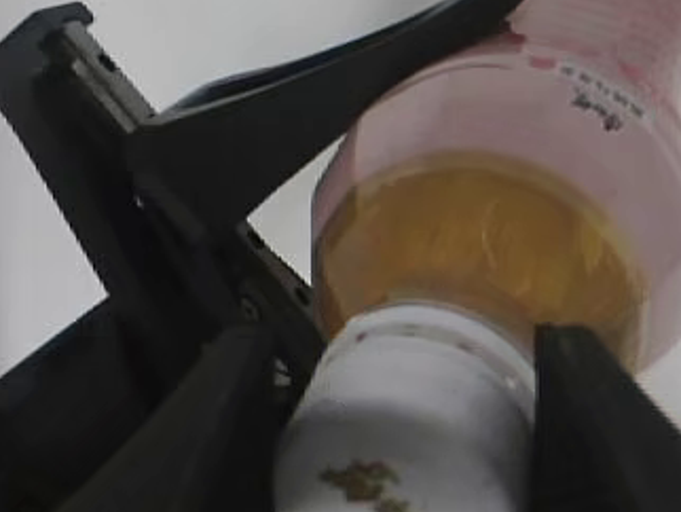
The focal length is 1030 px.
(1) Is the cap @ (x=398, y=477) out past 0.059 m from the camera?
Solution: yes
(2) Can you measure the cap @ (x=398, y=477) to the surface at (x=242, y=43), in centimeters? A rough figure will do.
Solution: 29 cm
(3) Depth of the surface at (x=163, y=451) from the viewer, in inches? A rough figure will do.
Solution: 4 in
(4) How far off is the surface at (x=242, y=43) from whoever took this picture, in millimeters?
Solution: 381 mm
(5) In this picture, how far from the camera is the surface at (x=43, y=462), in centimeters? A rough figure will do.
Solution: 20 cm
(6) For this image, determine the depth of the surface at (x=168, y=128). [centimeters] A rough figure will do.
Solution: 19 cm
